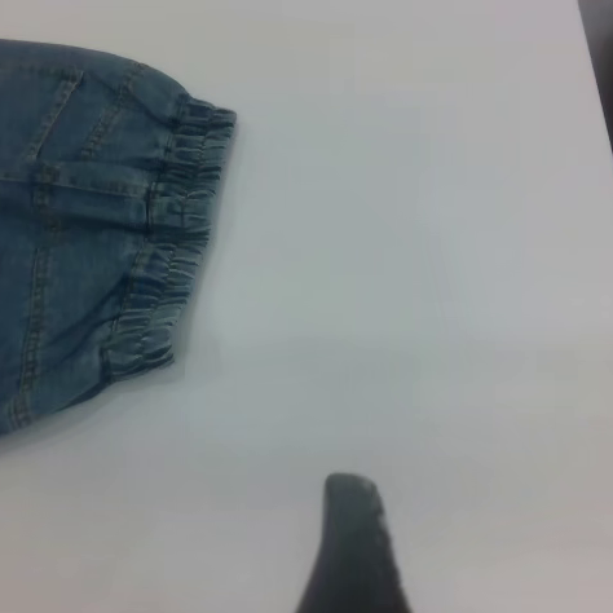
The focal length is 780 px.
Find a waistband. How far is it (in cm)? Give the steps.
Location: (172, 247)
Opposite edges: (146, 238), (201, 255)
Apparent size = sqrt((201 - 146)^2 + (255 - 238)^2) = 58 px
True size: about 4.0 cm
Distance from the camera = focal length * true size / apparent size = 780 * 4.0 / 58 = 53.8 cm
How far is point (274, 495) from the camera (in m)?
0.43
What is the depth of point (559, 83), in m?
0.57
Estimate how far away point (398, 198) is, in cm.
52.8
